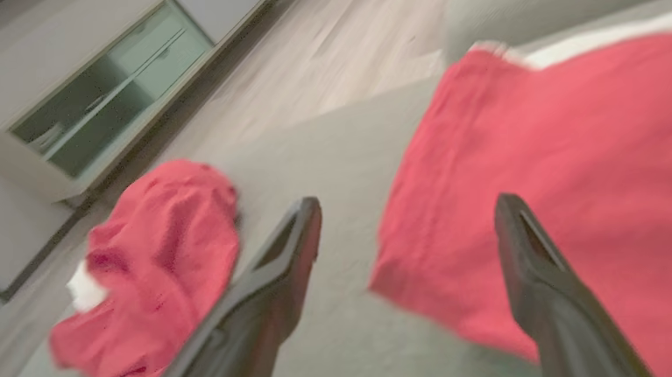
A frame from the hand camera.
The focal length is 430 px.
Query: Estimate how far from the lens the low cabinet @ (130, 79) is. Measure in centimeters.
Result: ~210.6 centimeters.
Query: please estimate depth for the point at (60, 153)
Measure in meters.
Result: ~1.921 meters.
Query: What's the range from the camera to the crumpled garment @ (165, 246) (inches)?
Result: ~13.8 inches.
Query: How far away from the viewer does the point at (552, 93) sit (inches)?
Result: ~6.7 inches.
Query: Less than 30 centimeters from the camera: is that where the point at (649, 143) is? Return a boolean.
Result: True
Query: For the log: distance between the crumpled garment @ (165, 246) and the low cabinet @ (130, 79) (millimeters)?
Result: ~2004 millimeters.
